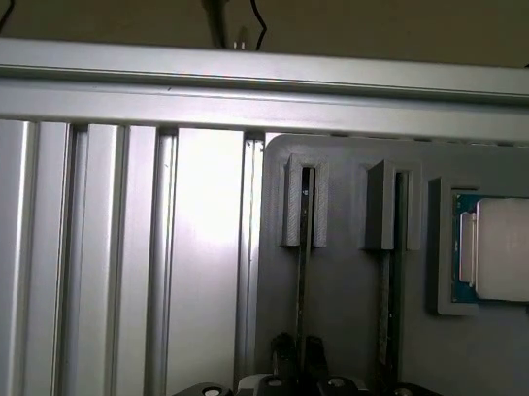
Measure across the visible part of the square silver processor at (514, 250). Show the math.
True span: about 4.3 cm
Edge pixels: (514, 198), (514, 301)
Apparent span = 301 - 198 = 103 px
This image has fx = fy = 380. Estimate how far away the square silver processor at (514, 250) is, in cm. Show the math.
Distance = focal length * true span / apparent span = 380 * 4.3 / 103 = 15.9 cm
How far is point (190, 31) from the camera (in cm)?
102.3
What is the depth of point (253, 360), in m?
0.170
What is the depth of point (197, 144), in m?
0.173
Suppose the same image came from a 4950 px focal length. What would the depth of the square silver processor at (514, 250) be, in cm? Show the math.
Distance = focal length * true span / apparent span = 4950 * 4.3 / 103 = 206.7 cm
